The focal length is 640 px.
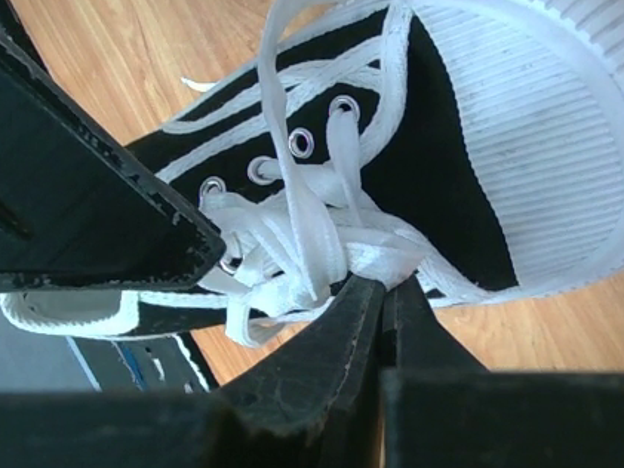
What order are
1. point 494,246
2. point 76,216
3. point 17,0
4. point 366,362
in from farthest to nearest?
point 17,0 → point 494,246 → point 76,216 → point 366,362

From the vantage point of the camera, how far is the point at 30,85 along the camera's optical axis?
4.78 inches

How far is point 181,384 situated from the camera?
1.250 ft

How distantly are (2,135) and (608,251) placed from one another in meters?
0.123

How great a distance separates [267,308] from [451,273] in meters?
0.050

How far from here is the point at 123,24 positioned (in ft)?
0.979

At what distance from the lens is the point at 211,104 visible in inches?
7.81

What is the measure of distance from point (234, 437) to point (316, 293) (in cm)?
10.0

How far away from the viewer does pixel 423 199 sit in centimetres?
15.9

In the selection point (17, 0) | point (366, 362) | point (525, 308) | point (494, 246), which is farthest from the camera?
point (17, 0)

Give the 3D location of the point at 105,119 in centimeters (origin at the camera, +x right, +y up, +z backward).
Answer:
(-10.1, 5.8, -33.6)

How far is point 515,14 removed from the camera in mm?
130

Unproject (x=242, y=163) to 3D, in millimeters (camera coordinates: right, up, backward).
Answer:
(-18, 20, -181)

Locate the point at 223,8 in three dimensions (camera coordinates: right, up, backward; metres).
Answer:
(-0.033, 0.088, -0.250)

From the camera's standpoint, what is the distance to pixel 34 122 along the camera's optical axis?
124 millimetres

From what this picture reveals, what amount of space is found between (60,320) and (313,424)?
20.7 cm

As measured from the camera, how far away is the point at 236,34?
250 mm

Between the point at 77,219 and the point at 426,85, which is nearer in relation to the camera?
the point at 77,219

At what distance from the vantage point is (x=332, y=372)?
87 mm

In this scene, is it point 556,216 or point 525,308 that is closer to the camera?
point 556,216

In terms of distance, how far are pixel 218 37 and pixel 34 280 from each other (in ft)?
0.513

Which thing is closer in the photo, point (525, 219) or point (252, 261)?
point (525, 219)
